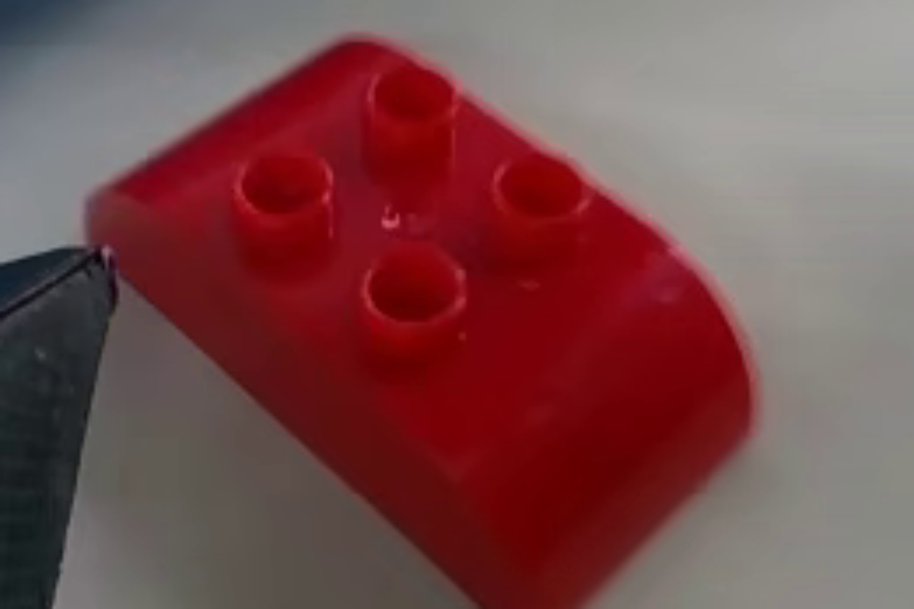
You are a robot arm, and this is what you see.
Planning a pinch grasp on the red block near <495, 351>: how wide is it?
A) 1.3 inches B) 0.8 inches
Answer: A
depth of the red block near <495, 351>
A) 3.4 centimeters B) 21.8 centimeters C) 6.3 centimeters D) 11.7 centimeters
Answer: D
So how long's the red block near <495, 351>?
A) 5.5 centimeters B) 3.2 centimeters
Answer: A
